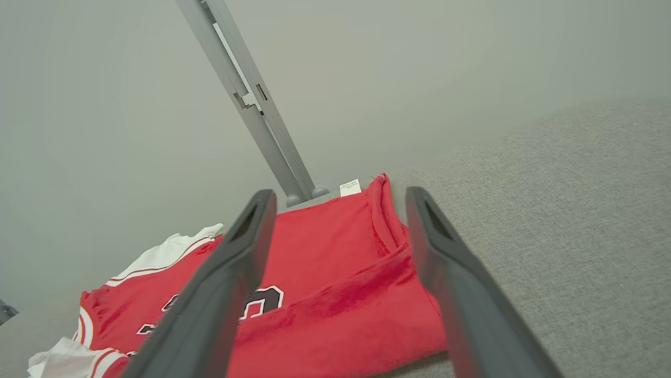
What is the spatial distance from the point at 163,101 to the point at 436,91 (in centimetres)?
56.9

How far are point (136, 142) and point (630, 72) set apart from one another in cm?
105.1

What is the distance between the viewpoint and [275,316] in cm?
26.1

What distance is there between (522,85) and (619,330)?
58.8 cm

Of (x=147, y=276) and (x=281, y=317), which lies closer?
(x=281, y=317)

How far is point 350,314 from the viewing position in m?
0.23

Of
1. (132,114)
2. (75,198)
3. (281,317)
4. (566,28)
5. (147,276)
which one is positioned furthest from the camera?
(75,198)

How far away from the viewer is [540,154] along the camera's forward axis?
343mm

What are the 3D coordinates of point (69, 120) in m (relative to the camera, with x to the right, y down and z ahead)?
(-0.591, -0.152, 0.695)

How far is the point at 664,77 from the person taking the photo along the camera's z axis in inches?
25.13

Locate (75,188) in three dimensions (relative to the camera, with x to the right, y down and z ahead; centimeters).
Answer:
(-63.5, 0.0, 77.8)

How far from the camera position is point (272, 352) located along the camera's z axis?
0.755 feet

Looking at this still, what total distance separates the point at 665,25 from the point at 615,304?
2.361ft

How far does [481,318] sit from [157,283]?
0.42m

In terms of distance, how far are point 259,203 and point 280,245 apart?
28.0cm

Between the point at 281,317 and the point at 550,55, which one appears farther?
the point at 550,55

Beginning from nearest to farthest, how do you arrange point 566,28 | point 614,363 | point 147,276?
1. point 614,363
2. point 147,276
3. point 566,28

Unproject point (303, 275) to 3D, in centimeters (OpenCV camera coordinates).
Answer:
(-2.9, 8.1, 31.1)

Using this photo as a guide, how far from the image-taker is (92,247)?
866 mm

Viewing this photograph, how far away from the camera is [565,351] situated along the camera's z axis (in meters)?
0.18

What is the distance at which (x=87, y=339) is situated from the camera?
35.0 cm

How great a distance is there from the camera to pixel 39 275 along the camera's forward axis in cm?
91.9

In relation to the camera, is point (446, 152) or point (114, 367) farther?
point (446, 152)
